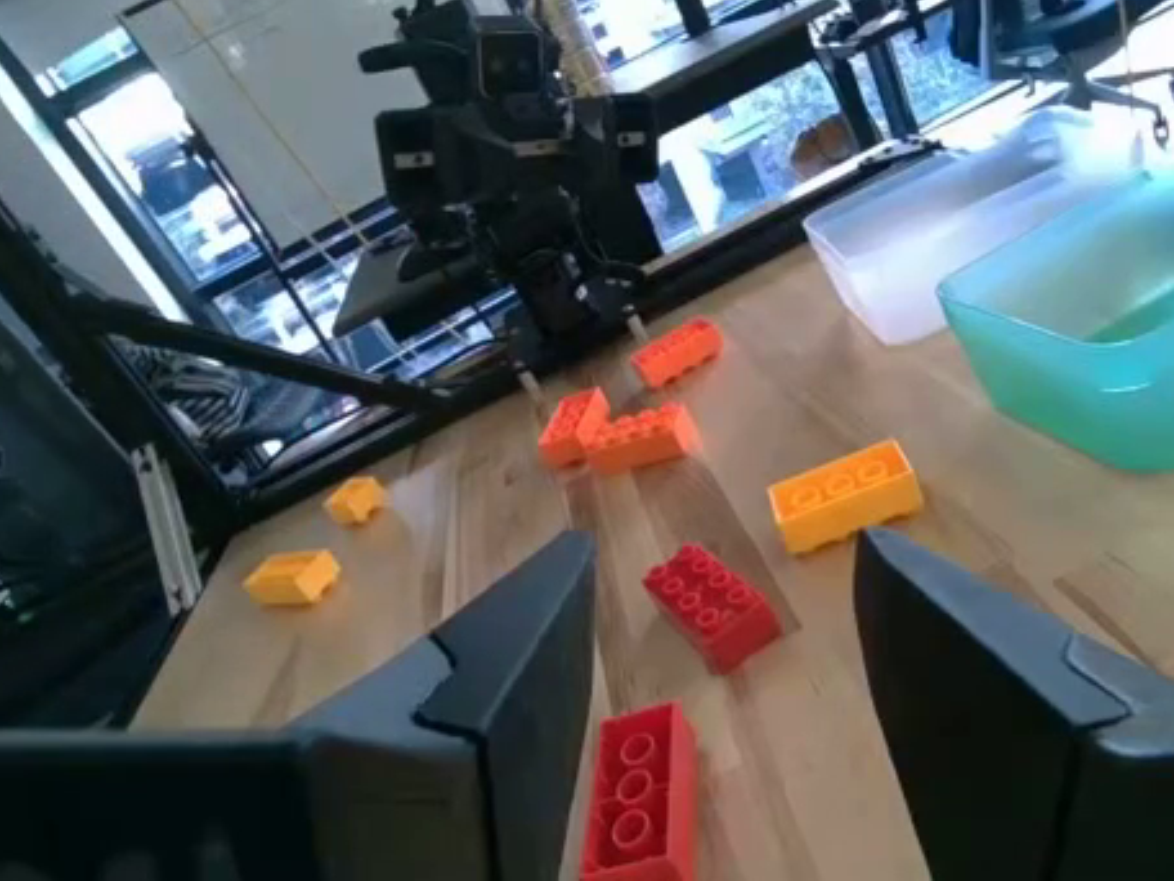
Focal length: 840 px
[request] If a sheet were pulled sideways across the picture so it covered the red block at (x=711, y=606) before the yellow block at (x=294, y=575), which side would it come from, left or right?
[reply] right
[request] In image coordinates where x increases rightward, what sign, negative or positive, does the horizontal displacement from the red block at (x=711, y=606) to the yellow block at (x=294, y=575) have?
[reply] negative
